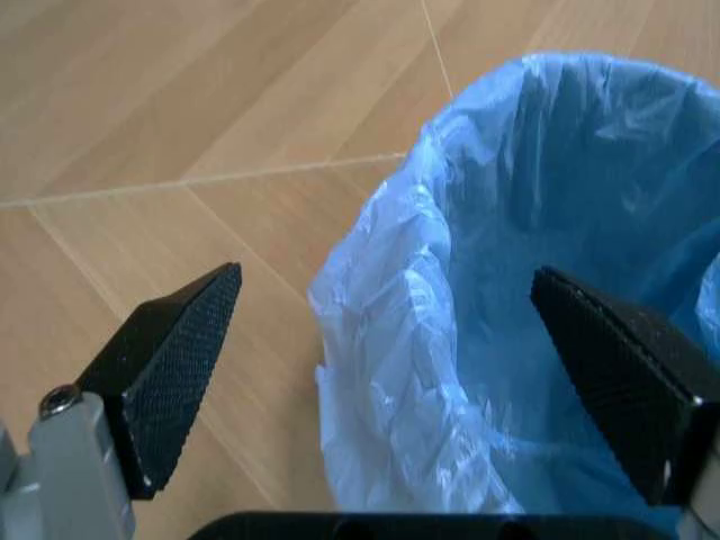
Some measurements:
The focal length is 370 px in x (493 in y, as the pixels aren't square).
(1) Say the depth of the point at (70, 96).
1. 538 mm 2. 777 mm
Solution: 1
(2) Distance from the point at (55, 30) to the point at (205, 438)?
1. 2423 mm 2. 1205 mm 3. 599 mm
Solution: 3
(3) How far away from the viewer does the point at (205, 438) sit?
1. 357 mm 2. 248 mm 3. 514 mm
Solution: 1
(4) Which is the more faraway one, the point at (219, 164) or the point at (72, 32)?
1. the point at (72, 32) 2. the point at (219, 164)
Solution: 1
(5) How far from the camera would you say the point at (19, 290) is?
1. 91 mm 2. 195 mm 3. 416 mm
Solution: 3
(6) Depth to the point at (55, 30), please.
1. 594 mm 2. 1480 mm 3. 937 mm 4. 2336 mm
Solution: 1
